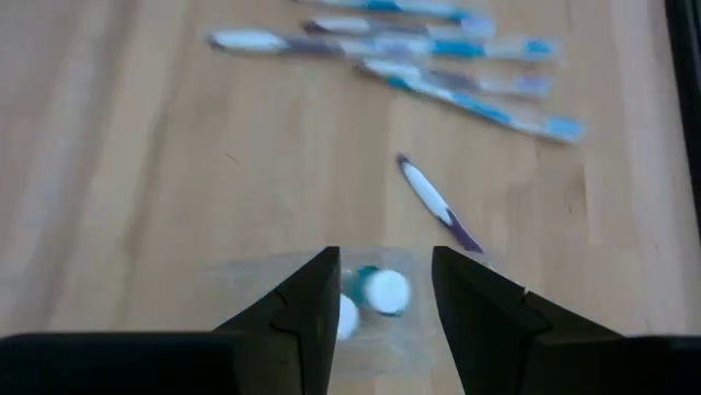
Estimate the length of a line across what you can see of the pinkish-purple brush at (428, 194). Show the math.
True size ≈ 10.5 cm
Opposite edges: (396, 156), (475, 252)
Size in the image = √((475 − 396)² + (252 − 156)²) = 124 px
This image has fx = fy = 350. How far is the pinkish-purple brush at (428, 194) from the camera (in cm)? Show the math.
Depth = focal length × true size / size in the image = 350 × 10.5 / 124 = 29.6 cm
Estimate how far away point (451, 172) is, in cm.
30.9
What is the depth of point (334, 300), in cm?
8.7
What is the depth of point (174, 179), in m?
0.279
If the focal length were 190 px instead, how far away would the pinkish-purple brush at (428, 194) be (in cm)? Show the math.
Depth = focal length × true size / size in the image = 190 × 10.5 / 124 = 16.1 cm
